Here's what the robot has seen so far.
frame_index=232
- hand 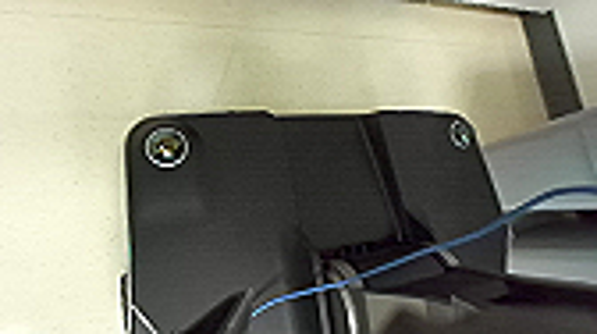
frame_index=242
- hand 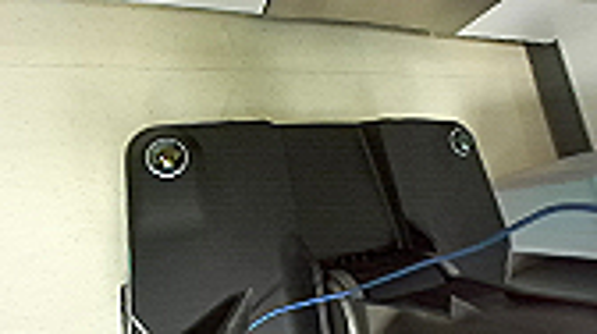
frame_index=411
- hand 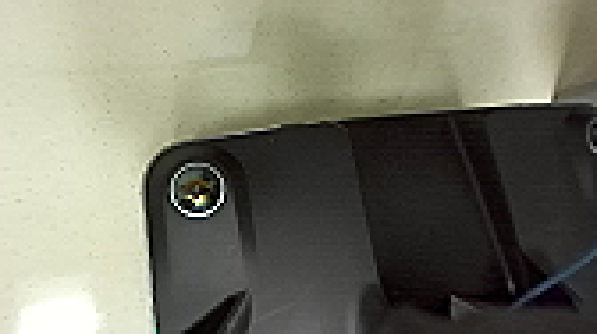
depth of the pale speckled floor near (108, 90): 575 millimeters
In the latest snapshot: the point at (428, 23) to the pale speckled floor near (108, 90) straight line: 699 millimeters
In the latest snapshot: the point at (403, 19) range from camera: 742 millimeters
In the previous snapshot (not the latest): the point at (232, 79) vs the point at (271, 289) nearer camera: The point at (271, 289)
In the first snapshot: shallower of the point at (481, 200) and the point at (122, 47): The point at (481, 200)
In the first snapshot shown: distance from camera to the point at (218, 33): 814 millimeters
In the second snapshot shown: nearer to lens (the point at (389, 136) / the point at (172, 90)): The point at (389, 136)
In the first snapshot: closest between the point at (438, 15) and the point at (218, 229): The point at (218, 229)
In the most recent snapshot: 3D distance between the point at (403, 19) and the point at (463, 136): 421 millimeters
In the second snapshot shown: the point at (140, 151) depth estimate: 430 millimeters
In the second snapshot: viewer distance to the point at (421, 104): 1025 millimeters
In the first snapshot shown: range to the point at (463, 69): 1124 millimeters
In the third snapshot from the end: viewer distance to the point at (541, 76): 1216 millimeters
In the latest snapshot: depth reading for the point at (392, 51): 725 millimeters
